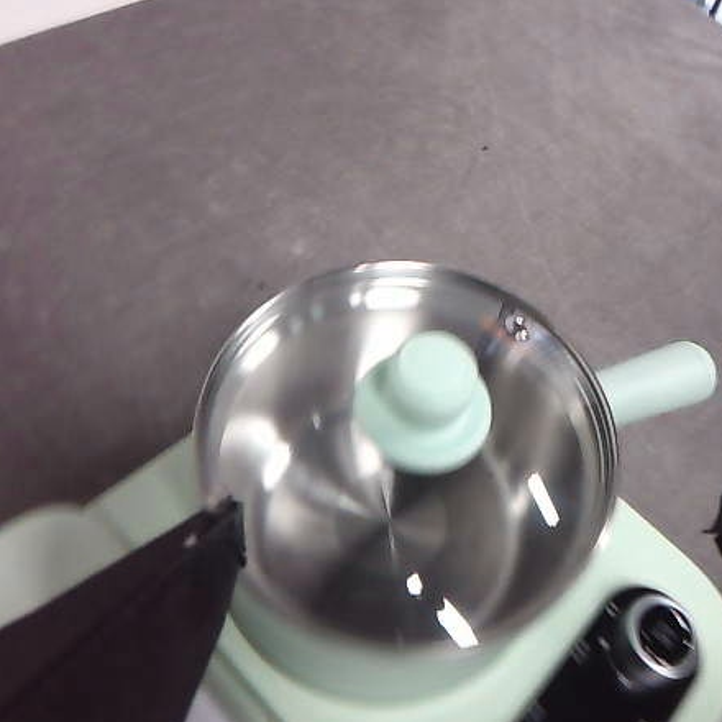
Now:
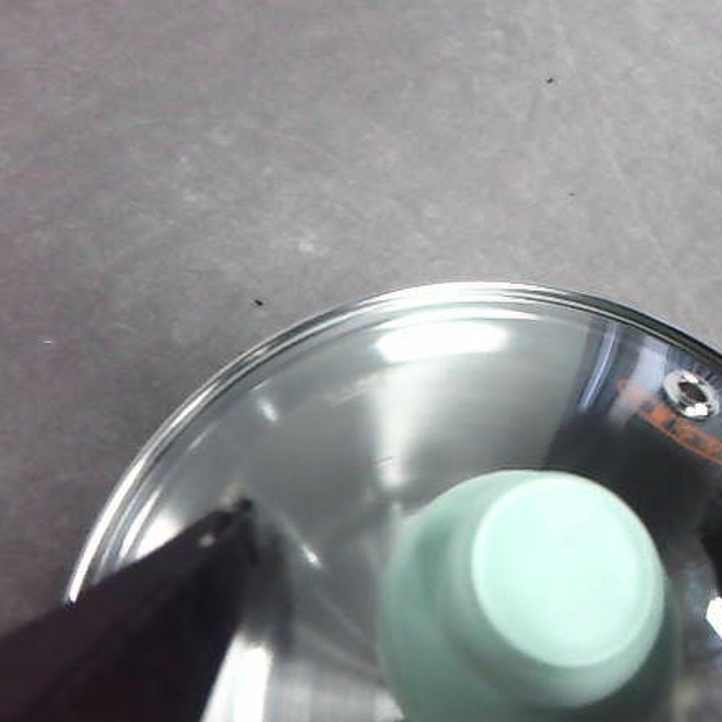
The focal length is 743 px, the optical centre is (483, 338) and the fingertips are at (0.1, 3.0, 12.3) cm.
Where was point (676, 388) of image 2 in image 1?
[512, 324]
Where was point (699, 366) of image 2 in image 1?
[527, 316]
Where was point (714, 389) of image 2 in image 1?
[533, 328]
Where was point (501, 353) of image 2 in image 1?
[424, 307]
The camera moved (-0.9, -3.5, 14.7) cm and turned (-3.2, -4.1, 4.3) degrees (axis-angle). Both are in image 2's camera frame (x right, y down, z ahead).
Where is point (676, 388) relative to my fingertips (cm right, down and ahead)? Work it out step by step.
Match in image 1: (512, 324)
Lens distortion: small
Corrected for the turn = (512, 324) rotated by (3.2, 4.1, -4.3) degrees = (563, 278)
Disparity in x = 563 - 676 = -113 px
Pixels from centre = 563 - 483 = 80 px
Depth = (focal length × move right - pixels from centre × move ahead) / disparity = (743 × (-0.9) - 80 × 14.7) / (-113) = (-668.7 - 1176) / (-113) = -1844.7 / (-113) = 16.3 cm
Right of the camera = (x - centre x) × depth / focal length = (676 - 483) × 16.3 / 743 = 4.2 cm
Down from the camera = (y - centre y) × depth / focal length = (388 - 338) × 16.3 / 743 = 1.1 cm
From the fingertips = (right, down, depth) - fingertips = (4.2, 1.1, 16.3) - (0.1, 3.0, 12.3) = (4.1, -1.9, 4.0) cm
Is that point where the fingertips would close? no
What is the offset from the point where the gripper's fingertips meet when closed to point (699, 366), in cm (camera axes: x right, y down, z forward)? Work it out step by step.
Match in image 1: (527, 316)
Lens distortion: small
Corrected for the turn = (527, 316) rotated by (3.2, 4.1, -4.3) degrees = (578, 269)
Disparity in x = 578 - 699 = -121 px
Pixels from centre = 578 - 483 = 95 px
Depth = (focal length × move right - pixels from centre × move ahead) / disparity = (743 × (-0.9) - 95 × 14.7) / (-121) = (-668.7 - 1396.5) / (-121) = -2065.2 / (-121) = 17.1 cm
Right of the camera = (x - centre x) × depth / focal length = (699 - 483) × 17.1 / 743 = 5.0 cm
Down from the camera = (y - centre y) × depth / focal length = (366 - 338) × 17.1 / 743 = 0.6 cm
From the fingertips = (right, down, depth) - fingertips = (5.0, 0.6, 17.1) - (0.1, 3.0, 12.3) = (4.9, -2.4, 4.8) cm
Is that point where the fingertips would close? no
